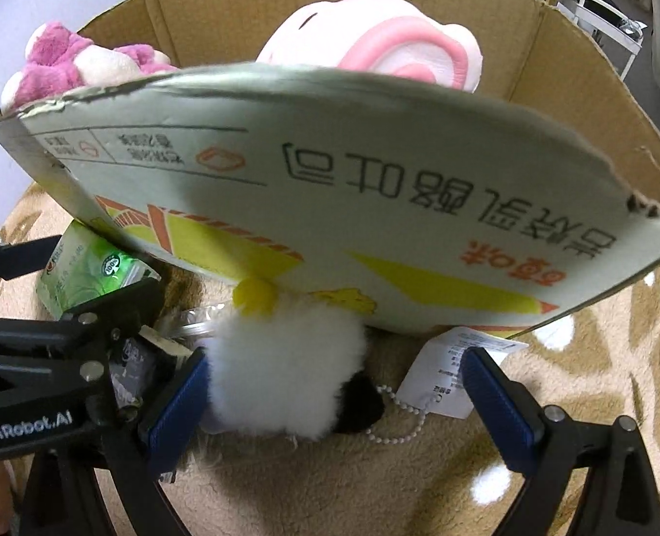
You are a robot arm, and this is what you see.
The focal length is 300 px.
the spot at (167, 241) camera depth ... 102 millimeters
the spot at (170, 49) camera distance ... 157 millimeters
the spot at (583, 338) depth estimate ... 119 millimeters
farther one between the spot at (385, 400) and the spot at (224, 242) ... the spot at (385, 400)
